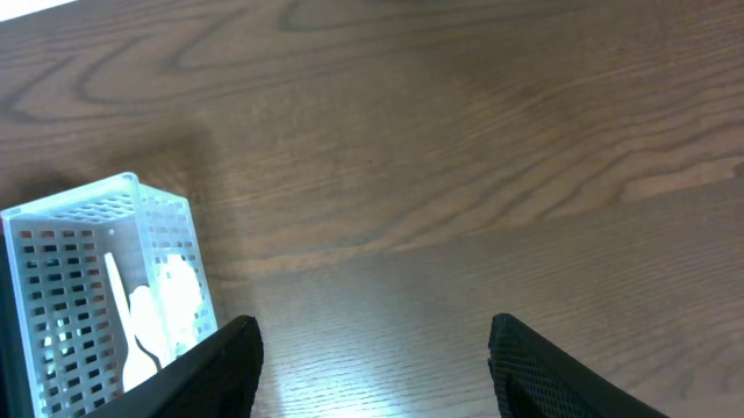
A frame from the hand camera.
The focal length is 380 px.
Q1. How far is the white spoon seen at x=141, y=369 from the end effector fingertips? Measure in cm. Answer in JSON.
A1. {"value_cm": 37.9}

